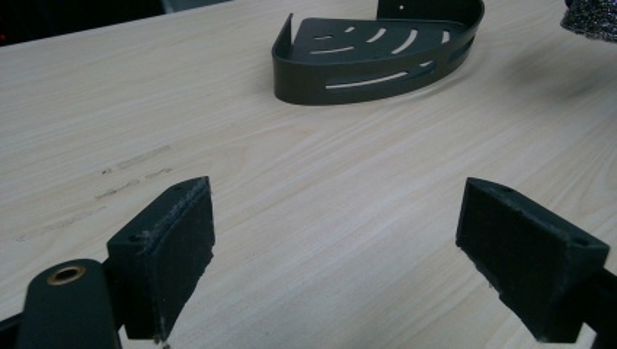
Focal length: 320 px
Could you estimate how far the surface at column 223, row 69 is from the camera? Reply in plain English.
Maybe 34.2 centimetres.

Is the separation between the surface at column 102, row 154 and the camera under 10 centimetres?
no

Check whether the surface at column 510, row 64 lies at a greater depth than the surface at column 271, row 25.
no

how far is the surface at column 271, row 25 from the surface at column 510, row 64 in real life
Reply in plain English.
My estimate is 29.5 centimetres.

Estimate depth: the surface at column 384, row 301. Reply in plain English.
About 16.5 centimetres from the camera.

